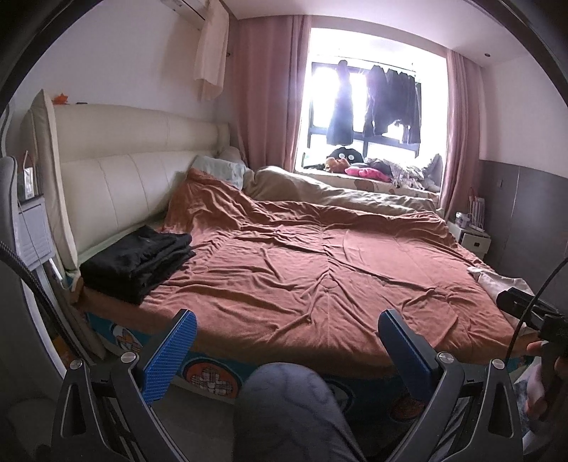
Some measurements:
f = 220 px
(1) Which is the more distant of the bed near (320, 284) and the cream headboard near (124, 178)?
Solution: It's the cream headboard.
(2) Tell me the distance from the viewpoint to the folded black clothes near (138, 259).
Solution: Around 0.45 m.
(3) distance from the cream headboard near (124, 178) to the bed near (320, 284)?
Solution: ~0.97 m
